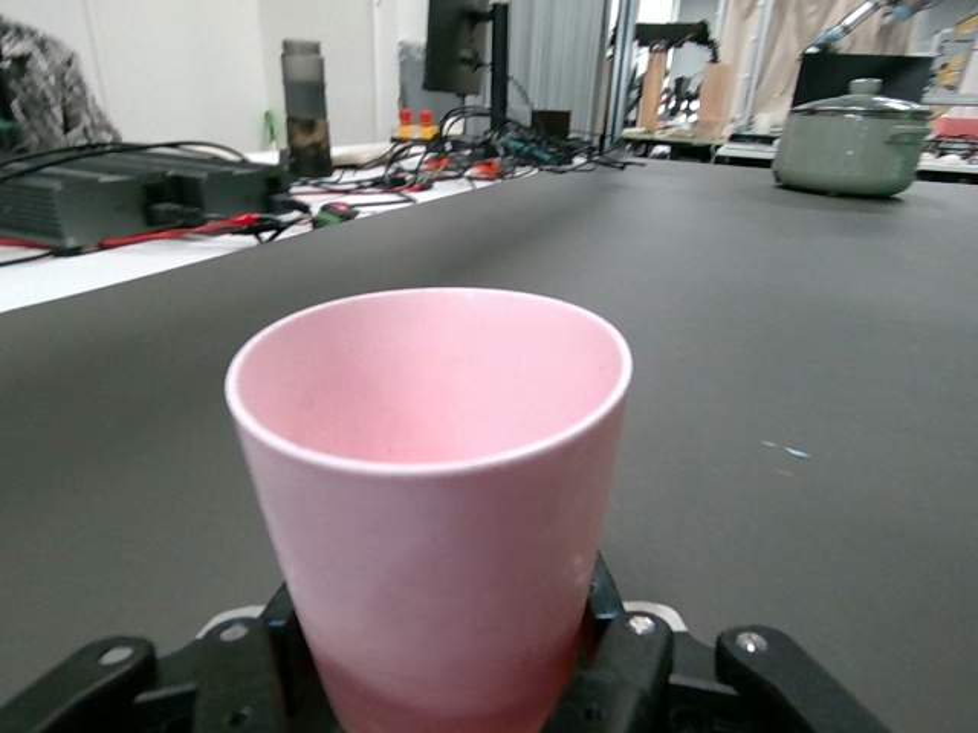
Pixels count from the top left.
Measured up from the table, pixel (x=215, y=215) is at 1.5cm.
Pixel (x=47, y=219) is 2.4cm above the table.
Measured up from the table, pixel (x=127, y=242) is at 0.0cm.
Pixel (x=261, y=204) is 1.8cm above the table.
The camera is 12.5cm above the table.
